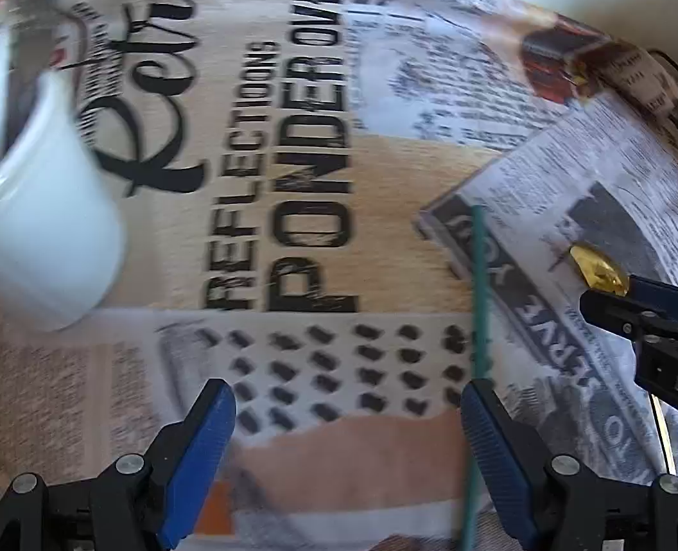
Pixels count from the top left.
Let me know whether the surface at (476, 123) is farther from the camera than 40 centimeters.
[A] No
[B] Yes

A

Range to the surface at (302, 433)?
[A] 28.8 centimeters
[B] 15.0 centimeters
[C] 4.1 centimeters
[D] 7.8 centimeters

B

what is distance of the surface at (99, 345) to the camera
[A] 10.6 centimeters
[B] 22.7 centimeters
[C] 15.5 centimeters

C

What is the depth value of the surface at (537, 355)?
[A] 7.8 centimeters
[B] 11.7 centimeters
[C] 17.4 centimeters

C

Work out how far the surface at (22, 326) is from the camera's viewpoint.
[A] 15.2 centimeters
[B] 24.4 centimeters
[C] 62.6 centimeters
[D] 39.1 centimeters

A

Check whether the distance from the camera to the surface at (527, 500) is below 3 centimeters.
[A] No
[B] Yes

A

